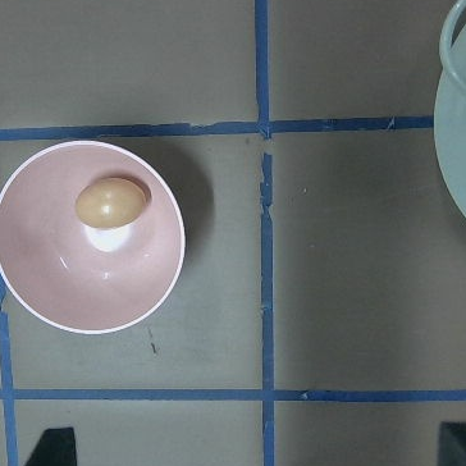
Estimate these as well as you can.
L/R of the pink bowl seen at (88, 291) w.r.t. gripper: left
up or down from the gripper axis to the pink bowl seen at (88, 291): down
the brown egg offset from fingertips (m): 0.091 to the left / 0.044 up / 0.329 forward
